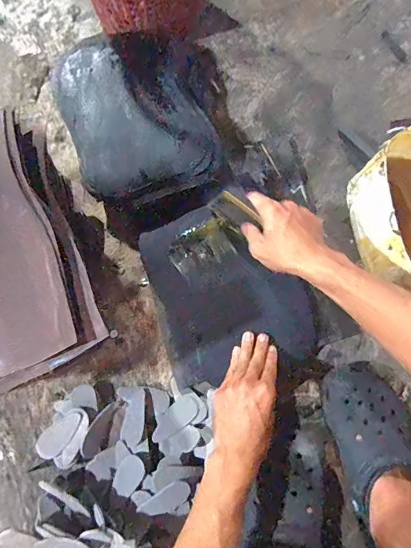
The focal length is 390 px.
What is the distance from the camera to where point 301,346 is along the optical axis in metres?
0.559

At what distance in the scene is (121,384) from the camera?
1.800 feet

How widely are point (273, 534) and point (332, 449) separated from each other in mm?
124

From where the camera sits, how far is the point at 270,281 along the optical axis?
22.61 inches

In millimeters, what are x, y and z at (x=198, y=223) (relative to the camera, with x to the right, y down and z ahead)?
(-10, -73, 571)

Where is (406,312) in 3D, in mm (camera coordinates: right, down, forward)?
(191, 37, 371)

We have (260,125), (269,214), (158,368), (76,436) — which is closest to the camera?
(269,214)

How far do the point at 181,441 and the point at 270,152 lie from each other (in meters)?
0.449

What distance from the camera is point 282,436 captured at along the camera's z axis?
1.640ft

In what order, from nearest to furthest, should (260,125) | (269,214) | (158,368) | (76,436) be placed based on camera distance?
(269,214) < (76,436) < (158,368) < (260,125)

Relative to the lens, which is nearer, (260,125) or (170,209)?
(170,209)

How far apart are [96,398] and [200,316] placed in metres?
0.181

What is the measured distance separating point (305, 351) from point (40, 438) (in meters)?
0.382

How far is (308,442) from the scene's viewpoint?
49.9 centimetres

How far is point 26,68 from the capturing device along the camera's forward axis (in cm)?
65.9

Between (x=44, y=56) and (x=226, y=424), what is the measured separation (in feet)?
2.150

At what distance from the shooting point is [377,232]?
51.2cm

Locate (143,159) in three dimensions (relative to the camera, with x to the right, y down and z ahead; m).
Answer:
(-0.090, -0.166, 0.564)

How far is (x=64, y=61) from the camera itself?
593 millimetres

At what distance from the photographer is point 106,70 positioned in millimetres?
582

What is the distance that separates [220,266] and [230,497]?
0.295 meters

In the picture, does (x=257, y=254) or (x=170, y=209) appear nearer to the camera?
(x=257, y=254)

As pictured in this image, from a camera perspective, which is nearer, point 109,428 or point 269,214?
point 269,214
